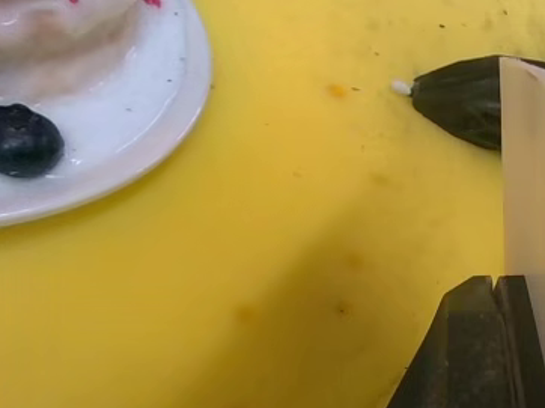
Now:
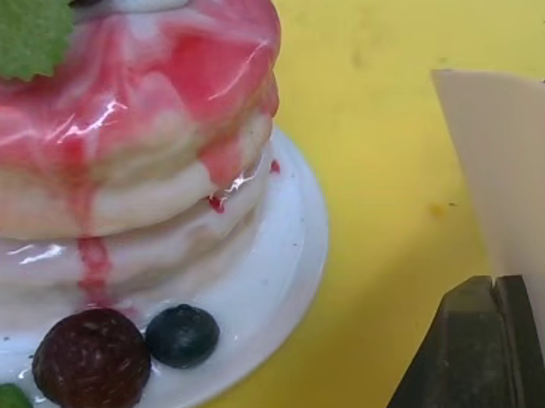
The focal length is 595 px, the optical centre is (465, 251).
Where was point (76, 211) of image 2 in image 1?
out of view
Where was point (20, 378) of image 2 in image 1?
out of view
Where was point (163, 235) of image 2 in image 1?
out of view
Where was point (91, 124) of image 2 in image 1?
out of view
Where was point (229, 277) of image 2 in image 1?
[82, 93]
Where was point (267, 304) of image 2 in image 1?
[127, 132]
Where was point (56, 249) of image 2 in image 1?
out of view
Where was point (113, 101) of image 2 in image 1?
out of view
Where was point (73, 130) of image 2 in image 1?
out of view
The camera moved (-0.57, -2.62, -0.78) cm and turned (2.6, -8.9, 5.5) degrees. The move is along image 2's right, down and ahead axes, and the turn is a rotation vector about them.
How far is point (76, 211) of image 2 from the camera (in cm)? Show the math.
Match in image 1: out of view, so can't triangulate
Estimated depth ≈ 10.2 cm
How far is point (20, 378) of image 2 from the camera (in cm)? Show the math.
Match in image 1: out of view, so can't triangulate
Estimated depth ≈ 11.1 cm
